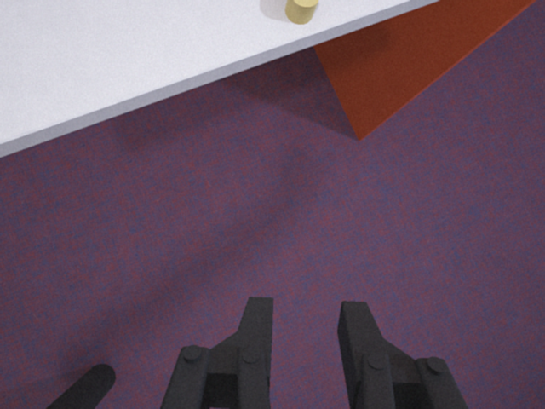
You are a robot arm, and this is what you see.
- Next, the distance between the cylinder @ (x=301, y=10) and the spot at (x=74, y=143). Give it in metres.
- approximately 1.087 metres
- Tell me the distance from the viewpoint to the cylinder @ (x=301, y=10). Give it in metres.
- approximately 0.371 metres
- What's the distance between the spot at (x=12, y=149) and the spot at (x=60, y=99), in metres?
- approximately 0.072 metres
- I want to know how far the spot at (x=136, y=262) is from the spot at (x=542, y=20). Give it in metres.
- approximately 1.984 metres
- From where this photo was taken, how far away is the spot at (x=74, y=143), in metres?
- approximately 1.197 metres
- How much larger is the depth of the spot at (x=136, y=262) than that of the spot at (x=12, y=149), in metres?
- approximately 0.823 metres
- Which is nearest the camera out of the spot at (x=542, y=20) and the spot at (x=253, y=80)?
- the spot at (x=253, y=80)
